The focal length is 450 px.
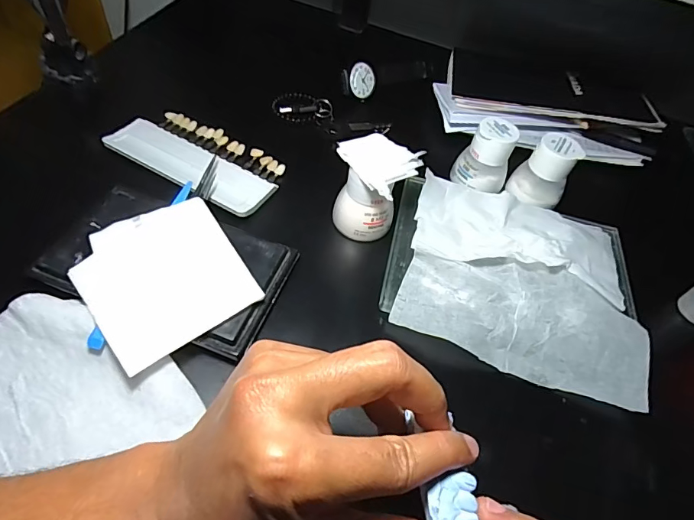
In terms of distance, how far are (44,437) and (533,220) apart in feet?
1.239

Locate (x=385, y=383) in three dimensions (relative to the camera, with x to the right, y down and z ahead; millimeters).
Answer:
(14, 45, 163)

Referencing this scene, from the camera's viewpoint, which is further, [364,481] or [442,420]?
[442,420]

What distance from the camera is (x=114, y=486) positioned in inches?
7.32

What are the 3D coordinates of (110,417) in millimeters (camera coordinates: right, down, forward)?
(-138, 92, 260)

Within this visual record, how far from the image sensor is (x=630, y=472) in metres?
0.283

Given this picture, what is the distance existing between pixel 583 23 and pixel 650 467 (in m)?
0.486

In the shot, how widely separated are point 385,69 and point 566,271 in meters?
0.308

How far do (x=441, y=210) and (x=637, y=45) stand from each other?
1.158 ft

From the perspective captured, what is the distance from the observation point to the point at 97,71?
449 millimetres

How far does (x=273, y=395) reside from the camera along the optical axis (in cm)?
15.8

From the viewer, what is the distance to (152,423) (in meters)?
0.262

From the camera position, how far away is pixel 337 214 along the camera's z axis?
0.370 meters

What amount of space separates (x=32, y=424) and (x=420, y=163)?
0.301m

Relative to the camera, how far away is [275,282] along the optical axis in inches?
12.53

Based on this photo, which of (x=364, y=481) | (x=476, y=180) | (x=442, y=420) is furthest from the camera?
(x=476, y=180)

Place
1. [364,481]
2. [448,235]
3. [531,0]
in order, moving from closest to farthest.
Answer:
[364,481], [448,235], [531,0]

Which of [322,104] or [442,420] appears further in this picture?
[322,104]

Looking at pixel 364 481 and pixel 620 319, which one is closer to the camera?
pixel 364 481

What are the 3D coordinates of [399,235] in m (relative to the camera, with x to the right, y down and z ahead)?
(0.043, -0.020, 0.370)

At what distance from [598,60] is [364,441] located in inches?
22.24

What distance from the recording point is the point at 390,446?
167 mm

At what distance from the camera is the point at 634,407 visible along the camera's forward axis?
0.301m
